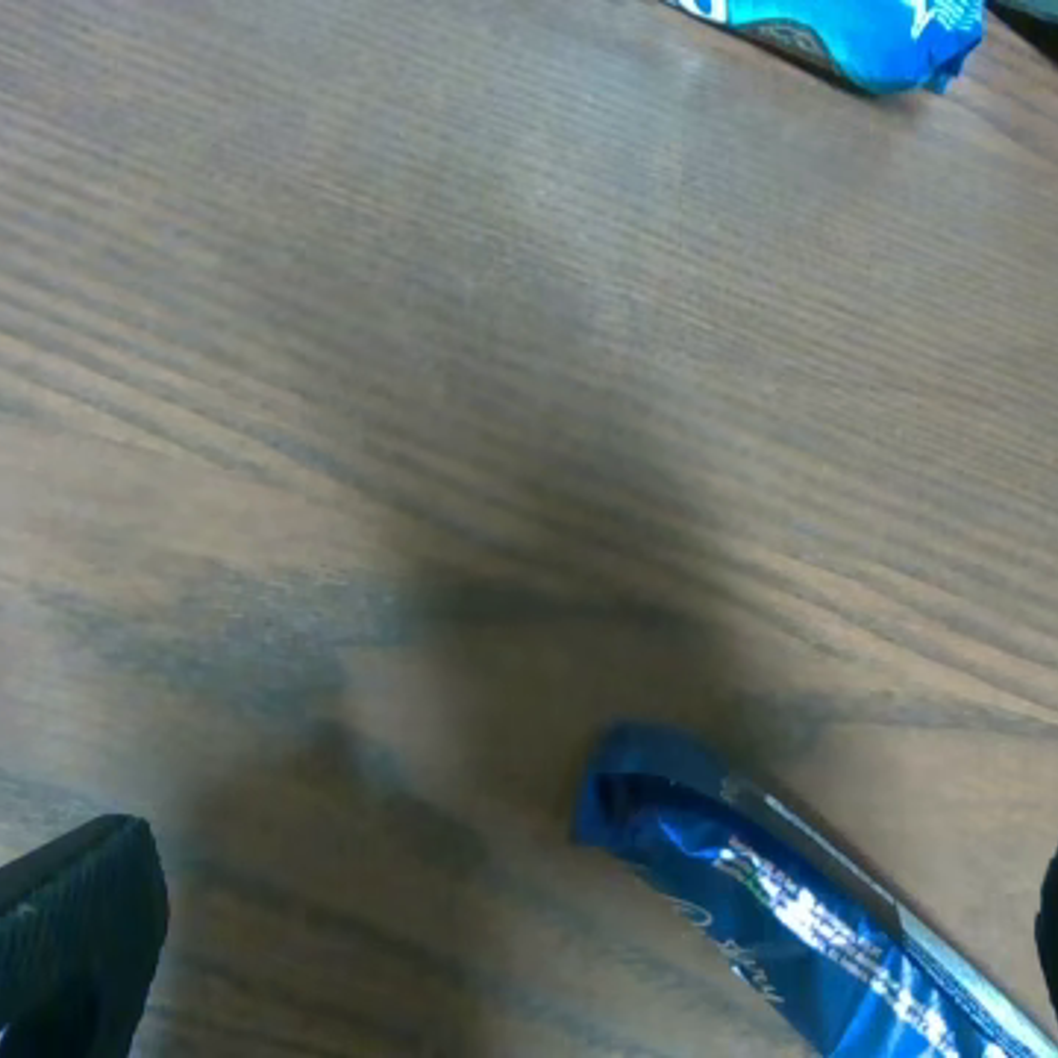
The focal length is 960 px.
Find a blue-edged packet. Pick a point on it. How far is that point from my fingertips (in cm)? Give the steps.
Where the fingertips would meet: pixel (584, 869), depth: about 9.5 cm
Blue-edged packet: pixel (877, 994), depth: about 18.0 cm
Forward = object depth - fingertip depth = 18.0 - 9.5 = 8.5 cm
Right of the fingertips: about 5.5 cm
Down from the fingertips: about 5.4 cm
Total distance = sqrt(forward^2 + right^2 + down^2) = sqrt(8.5^2 + 5.5^2 + 5.4^2) = 11.5 cm
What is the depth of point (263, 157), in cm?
23.4
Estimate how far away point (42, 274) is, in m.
0.210
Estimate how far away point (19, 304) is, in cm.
20.6
